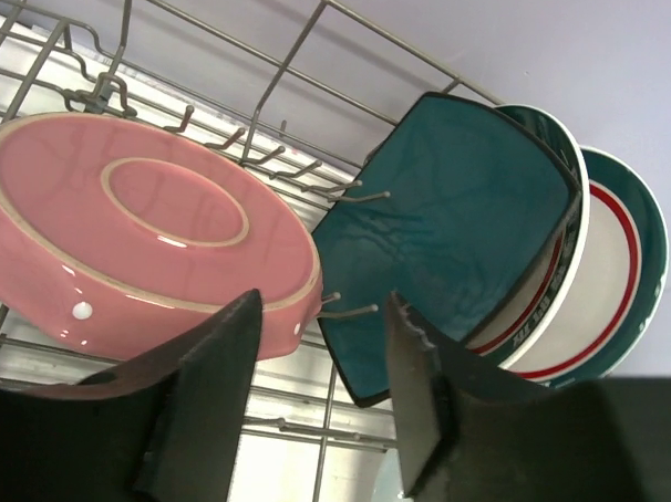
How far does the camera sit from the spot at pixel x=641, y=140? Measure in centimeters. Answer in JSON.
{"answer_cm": 34.6}
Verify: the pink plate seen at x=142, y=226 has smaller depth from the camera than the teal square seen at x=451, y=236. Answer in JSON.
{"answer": true}
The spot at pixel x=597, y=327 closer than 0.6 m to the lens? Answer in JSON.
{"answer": true}
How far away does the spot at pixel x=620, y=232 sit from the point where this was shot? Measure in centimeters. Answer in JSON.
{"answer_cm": 27.1}
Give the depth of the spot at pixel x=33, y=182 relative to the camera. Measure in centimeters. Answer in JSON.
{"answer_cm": 18.3}
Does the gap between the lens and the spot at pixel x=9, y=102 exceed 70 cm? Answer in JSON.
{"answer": false}
